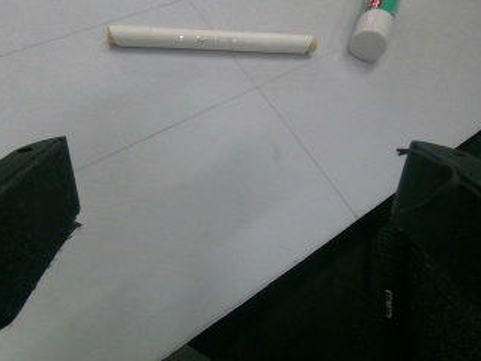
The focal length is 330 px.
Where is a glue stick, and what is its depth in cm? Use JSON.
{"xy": [373, 27], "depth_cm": 22.9}
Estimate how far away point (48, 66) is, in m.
0.203
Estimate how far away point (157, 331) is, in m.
0.155
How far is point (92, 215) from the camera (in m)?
0.171
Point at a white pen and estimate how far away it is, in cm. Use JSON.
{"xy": [137, 36], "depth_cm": 21.7}
